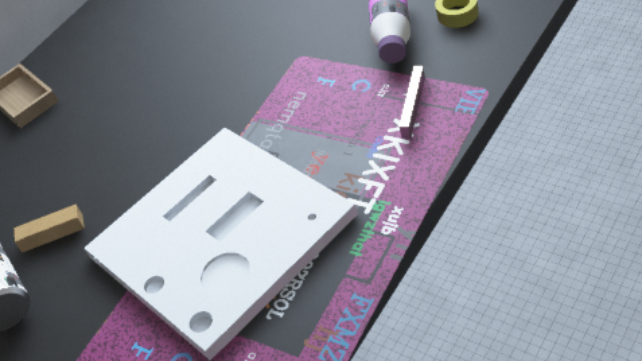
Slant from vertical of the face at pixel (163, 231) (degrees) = 90
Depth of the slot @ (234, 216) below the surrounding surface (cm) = 0.8
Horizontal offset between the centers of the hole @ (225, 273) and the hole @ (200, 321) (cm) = 5.3
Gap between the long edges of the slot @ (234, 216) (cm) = 2.3
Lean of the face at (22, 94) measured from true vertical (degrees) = 90
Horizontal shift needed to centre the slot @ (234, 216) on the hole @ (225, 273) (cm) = 6.8
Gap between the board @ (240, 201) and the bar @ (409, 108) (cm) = 9.9
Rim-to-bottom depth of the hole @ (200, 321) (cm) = 0.8
